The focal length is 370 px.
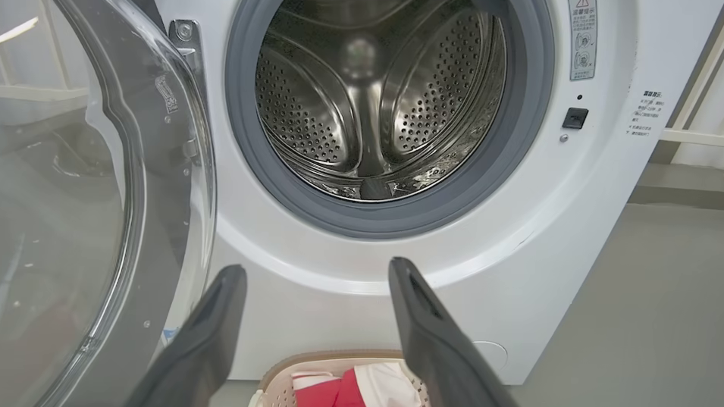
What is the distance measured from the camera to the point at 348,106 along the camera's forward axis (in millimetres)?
721

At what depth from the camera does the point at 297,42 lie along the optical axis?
644 mm

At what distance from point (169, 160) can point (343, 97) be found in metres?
0.511

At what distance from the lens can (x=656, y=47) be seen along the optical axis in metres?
0.360

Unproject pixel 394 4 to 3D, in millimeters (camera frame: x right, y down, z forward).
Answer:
(53, -329, 616)

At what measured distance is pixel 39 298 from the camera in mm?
208

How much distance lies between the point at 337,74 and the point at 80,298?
56.3 cm

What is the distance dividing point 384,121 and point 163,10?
48.3cm

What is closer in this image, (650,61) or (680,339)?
(650,61)

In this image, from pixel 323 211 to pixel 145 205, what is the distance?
8.51 inches

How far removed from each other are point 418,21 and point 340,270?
448mm

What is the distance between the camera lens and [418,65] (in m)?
0.693

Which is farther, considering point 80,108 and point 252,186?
point 252,186

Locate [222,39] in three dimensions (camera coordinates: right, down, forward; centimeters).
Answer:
(-13.1, -15.4, 33.7)

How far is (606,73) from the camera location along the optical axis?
387 millimetres

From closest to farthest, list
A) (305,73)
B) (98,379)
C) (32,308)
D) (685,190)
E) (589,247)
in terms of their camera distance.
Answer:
(32,308), (98,379), (589,247), (305,73), (685,190)

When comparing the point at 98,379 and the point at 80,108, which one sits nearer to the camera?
the point at 80,108

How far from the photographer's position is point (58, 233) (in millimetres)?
215

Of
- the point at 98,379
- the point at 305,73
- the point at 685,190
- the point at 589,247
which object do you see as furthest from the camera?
the point at 685,190

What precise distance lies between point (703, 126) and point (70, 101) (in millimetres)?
1869

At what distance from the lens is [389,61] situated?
68.5 centimetres

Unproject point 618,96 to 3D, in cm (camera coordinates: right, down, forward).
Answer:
(25.5, -10.7, 38.9)

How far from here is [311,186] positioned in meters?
0.466
